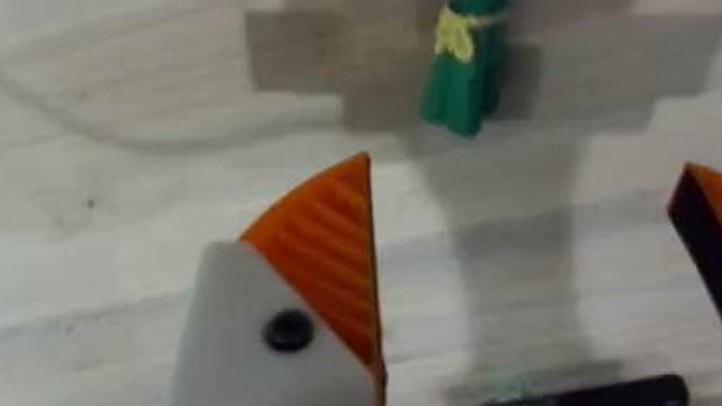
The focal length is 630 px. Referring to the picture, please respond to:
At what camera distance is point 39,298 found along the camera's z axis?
0.983ft

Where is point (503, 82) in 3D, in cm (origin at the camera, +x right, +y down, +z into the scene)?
(5.6, -4.7, 24.8)

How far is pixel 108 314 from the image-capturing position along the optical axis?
30.5 centimetres

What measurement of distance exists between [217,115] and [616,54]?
159 mm

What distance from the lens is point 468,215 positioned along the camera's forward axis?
0.28 metres

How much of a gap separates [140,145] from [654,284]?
9.51 inches

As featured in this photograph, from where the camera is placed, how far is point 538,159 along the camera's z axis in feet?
0.87

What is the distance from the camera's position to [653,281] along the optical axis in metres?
0.30

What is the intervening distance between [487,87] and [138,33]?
133 millimetres

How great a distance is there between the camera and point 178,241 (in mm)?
285

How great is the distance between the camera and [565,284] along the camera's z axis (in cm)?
29.9

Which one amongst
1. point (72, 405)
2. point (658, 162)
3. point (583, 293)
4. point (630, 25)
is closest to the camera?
point (630, 25)

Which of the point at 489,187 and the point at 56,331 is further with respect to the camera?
the point at 56,331

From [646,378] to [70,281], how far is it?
290mm

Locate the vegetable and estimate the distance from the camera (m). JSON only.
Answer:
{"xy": [471, 28], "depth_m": 0.217}

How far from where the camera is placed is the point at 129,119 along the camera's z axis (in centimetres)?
25.7

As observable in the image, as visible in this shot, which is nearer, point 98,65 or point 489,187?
point 98,65

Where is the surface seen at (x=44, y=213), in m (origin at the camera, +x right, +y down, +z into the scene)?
(-0.137, 0.005, 0.277)
